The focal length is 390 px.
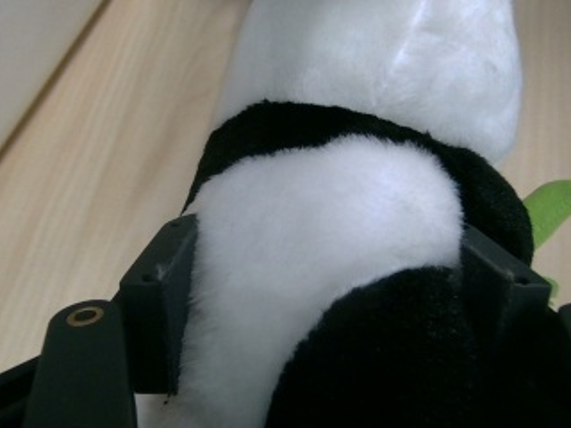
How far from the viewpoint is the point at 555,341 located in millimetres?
66

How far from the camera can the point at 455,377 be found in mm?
66

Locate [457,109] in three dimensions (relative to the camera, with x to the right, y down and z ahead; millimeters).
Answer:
(43, -26, 97)

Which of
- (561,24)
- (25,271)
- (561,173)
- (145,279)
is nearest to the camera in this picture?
(145,279)

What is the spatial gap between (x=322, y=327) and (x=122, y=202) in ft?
0.600

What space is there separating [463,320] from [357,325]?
0.067 feet

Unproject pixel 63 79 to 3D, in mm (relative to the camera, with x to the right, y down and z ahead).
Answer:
(-144, -87, 247)

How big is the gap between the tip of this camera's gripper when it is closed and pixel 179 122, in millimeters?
160

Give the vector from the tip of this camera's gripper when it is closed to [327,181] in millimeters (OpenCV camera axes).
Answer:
(1, -15, -27)

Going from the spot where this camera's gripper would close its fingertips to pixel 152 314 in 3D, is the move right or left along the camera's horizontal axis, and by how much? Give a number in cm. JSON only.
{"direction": "left", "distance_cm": 3.3}

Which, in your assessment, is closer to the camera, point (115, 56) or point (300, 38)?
point (300, 38)

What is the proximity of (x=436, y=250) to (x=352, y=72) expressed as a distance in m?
0.048

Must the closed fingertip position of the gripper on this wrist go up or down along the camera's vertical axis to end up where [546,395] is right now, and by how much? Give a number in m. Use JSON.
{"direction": "down", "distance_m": 0.023}

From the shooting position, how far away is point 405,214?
8.2cm

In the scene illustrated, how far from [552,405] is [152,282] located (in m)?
0.070

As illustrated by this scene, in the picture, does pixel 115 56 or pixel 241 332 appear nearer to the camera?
pixel 241 332

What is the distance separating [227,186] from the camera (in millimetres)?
96

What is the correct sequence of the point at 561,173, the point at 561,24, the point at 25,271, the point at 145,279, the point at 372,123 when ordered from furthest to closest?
the point at 561,24 → the point at 561,173 → the point at 25,271 → the point at 372,123 → the point at 145,279

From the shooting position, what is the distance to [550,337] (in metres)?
0.068

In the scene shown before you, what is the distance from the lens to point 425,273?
78 mm

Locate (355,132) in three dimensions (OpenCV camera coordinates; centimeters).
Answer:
(1.7, -1.9, 9.2)

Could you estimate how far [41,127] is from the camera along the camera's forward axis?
9.32 inches

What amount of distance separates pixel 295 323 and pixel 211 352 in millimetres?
19

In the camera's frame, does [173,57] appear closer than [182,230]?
No

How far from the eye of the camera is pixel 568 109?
24.8 centimetres

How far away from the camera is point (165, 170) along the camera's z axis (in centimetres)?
23.1

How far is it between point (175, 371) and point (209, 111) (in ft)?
0.633
